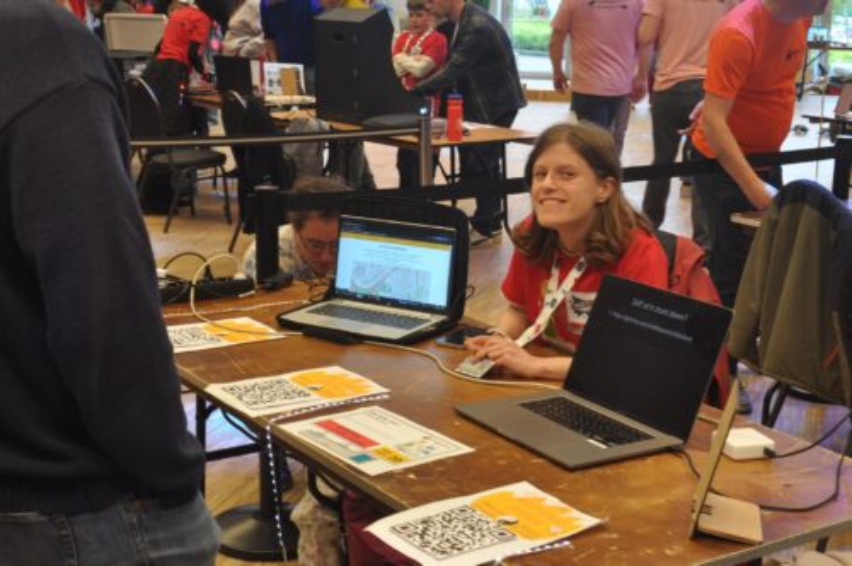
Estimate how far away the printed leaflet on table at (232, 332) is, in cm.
260.7
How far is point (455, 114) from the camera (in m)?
5.562
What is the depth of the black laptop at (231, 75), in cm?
732.6
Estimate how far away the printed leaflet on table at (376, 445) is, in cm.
193.6
